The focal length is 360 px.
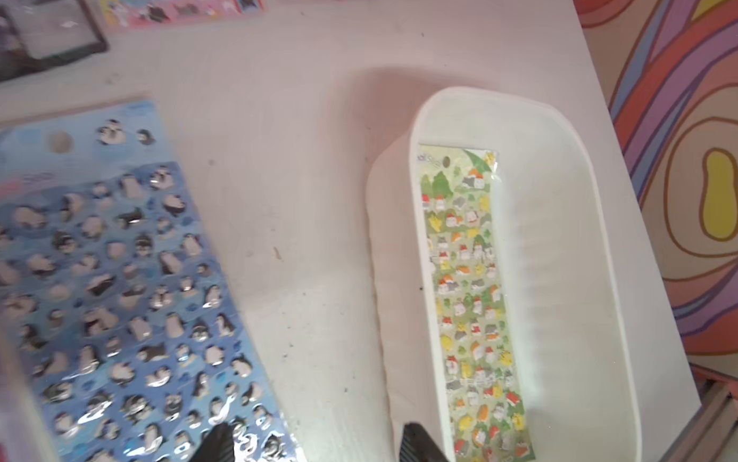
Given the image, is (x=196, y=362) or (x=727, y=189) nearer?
(x=196, y=362)

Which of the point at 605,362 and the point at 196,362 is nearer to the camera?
the point at 196,362

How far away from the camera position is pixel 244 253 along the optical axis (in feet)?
0.635

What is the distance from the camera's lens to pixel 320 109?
0.779 ft

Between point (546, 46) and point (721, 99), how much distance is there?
0.622 ft

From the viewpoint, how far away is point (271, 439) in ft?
0.601

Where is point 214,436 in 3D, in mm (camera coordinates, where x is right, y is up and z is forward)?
(-38, -47, 81)

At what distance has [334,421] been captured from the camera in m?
0.207

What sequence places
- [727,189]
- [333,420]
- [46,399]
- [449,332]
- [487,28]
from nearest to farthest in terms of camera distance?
[46,399] → [333,420] → [449,332] → [487,28] → [727,189]

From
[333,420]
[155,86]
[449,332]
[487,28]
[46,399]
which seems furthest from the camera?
[487,28]

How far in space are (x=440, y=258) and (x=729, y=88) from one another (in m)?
0.372

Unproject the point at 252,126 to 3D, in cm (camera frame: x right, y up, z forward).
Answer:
(-7.1, 5.9, 20.9)

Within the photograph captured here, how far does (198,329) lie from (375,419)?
121 mm

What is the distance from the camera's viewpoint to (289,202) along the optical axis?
0.214m

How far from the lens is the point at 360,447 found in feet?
0.699

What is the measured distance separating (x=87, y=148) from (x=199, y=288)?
0.085m

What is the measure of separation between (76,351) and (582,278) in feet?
1.042

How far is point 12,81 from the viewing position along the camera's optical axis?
14.5cm

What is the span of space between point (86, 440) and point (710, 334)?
627mm

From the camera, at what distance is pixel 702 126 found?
17.54 inches

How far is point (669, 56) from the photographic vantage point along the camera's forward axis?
45.2 centimetres

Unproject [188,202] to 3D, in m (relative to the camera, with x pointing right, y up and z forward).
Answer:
(-0.098, 0.014, 0.181)

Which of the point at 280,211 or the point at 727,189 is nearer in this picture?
the point at 280,211
